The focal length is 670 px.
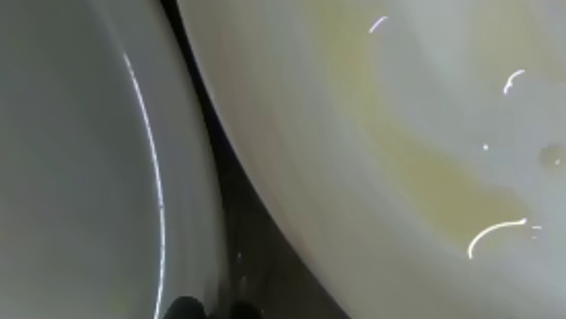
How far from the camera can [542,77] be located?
94mm

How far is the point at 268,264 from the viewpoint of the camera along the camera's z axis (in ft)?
0.354

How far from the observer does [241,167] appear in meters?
0.103

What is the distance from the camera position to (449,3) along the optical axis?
3.58 inches

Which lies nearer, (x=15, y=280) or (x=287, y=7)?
(x=287, y=7)

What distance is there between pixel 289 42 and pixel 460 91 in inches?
0.97

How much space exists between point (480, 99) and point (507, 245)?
0.071ft

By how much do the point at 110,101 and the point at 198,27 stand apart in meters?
0.020

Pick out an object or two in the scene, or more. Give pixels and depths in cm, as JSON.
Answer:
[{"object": "smeared plate", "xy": [527, 29], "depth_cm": 9.2}]

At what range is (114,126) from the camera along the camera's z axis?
0.334 ft

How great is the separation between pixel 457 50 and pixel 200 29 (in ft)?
0.116

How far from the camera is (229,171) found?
103mm

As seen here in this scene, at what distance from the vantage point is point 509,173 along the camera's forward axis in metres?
0.098

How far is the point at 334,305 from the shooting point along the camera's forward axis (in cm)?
10.9

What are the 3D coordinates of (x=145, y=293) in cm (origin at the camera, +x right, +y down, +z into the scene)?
(-2.3, 2.2, 11.2)

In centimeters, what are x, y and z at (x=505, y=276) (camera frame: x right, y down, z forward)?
(3.1, 1.6, 10.2)
